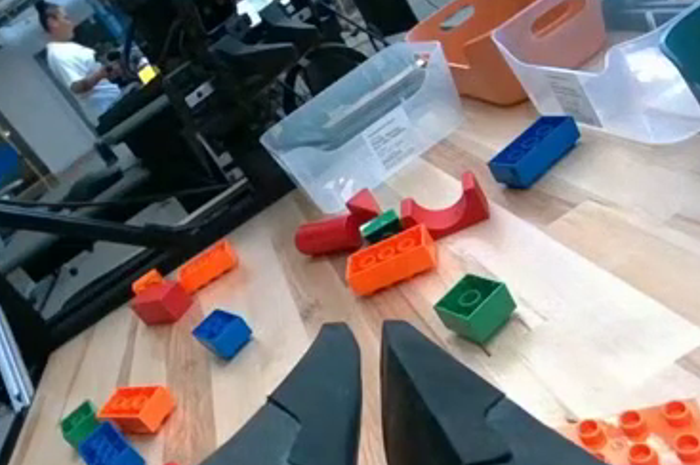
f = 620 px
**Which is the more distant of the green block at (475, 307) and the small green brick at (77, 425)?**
the small green brick

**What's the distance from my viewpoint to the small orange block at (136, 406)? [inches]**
18.1 in

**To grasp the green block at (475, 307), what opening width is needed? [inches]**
1.5 in

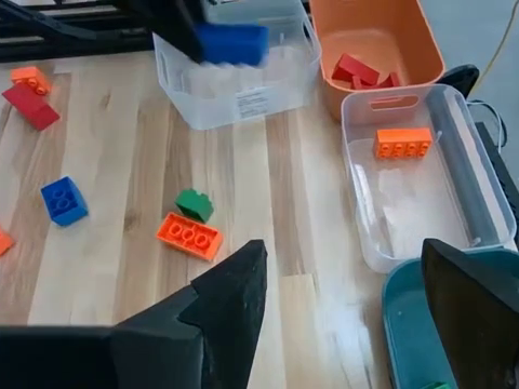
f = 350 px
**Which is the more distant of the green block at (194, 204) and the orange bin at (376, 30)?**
the orange bin

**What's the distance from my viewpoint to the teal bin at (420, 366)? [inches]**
13.5 in

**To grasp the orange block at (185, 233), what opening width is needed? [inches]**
1.3 in

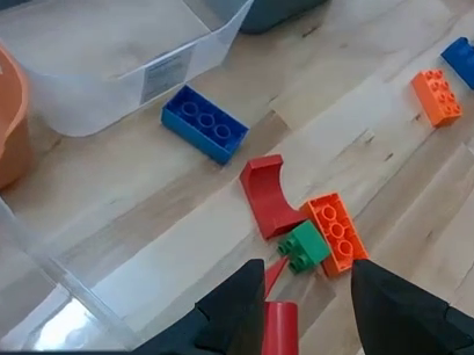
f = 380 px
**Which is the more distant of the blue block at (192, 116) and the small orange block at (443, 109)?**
the small orange block

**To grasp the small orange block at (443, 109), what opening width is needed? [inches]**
1.4 in

